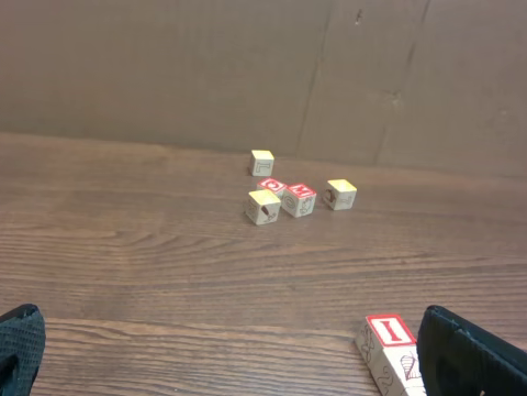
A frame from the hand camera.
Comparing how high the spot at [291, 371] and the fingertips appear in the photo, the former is lower.
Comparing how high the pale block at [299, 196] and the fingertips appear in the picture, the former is higher.
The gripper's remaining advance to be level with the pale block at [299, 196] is 33.1 centimeters.
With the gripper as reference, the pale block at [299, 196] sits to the right.
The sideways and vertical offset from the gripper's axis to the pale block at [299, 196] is 9.0 centimeters right and 12.1 centimeters down.
